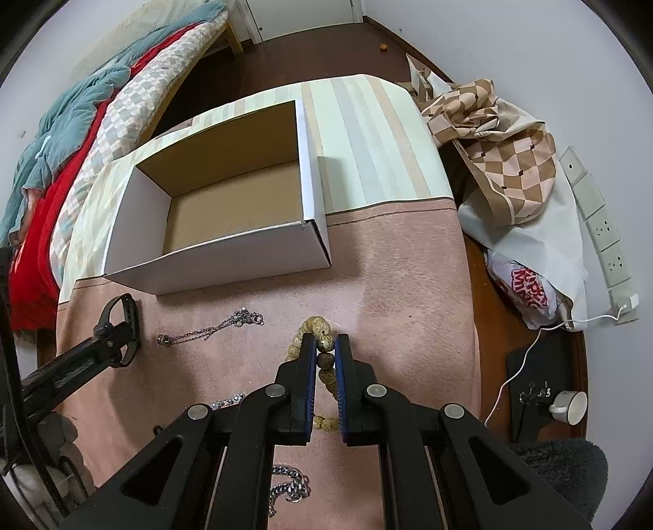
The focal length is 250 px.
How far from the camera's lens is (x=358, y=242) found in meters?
0.191

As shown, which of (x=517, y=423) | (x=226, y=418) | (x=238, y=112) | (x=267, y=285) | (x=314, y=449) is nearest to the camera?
(x=226, y=418)

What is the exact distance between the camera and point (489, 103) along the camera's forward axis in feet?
1.331

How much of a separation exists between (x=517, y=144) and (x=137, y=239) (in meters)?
0.732

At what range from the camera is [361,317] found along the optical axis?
174mm

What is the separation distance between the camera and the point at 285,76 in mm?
1047

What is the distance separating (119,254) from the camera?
164 mm

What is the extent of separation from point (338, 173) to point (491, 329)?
1.898 ft

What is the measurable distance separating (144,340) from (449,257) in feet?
0.943

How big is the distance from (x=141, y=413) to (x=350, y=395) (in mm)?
241

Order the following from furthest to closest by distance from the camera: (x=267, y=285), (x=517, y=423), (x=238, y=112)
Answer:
(x=517, y=423)
(x=238, y=112)
(x=267, y=285)

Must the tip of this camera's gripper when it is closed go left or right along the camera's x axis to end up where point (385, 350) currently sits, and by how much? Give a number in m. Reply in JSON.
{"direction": "right", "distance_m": 0.041}

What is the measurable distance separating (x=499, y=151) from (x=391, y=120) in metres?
0.455

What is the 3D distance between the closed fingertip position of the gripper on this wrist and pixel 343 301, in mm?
56

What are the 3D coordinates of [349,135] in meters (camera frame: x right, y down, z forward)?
(0.025, -0.144, 0.225)

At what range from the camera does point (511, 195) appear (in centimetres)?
39.9

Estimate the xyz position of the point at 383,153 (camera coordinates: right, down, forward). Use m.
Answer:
(0.055, -0.117, 0.213)

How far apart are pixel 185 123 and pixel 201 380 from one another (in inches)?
14.32

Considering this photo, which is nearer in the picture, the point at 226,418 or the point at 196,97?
the point at 226,418

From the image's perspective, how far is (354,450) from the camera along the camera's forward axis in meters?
0.146

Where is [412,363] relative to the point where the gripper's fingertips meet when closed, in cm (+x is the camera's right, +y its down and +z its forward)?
(5.9, 2.3, 3.0)

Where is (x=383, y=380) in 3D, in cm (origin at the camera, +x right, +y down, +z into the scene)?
(4.0, 7.1, 15.8)

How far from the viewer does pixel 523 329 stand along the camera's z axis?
513 mm

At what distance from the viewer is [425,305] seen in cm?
16.9

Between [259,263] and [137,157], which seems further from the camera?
[137,157]

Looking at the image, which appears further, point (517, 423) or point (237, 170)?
point (517, 423)

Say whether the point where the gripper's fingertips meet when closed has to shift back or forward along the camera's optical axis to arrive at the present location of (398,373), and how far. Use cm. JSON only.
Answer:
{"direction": "forward", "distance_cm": 2.9}
